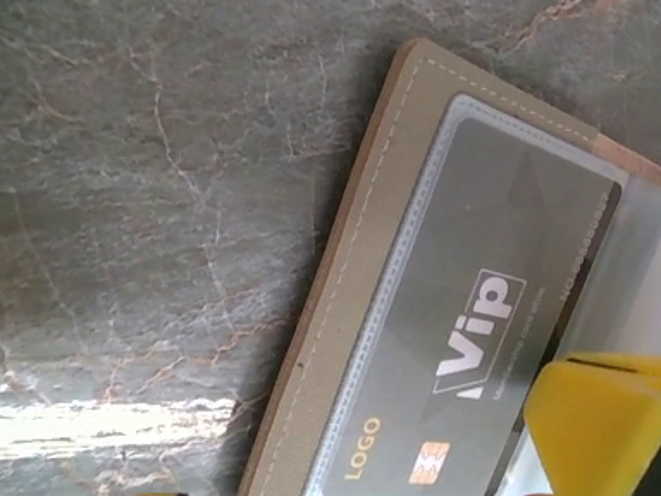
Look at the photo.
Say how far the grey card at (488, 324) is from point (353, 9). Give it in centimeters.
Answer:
7.3 cm.
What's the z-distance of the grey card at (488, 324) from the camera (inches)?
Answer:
5.9 in.
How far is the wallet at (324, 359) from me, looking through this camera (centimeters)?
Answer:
13.7 cm.
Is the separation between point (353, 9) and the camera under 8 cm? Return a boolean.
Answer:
False
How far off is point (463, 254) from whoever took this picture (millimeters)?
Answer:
143 mm.
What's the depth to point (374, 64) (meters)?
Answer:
0.129 m.
